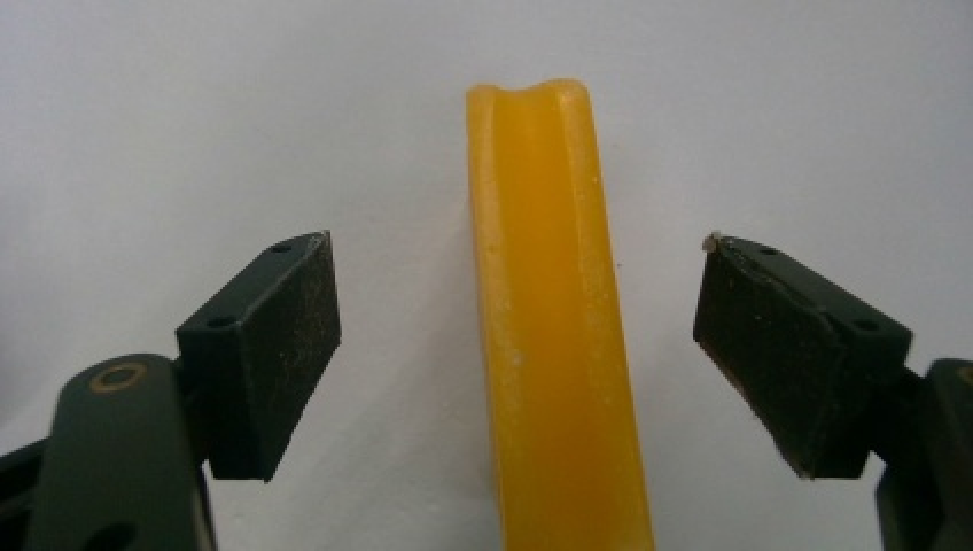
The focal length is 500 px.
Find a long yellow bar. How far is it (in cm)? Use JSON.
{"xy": [563, 416], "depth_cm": 10.0}
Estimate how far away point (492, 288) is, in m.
0.106
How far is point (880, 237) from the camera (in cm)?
18.1
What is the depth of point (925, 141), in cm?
18.8
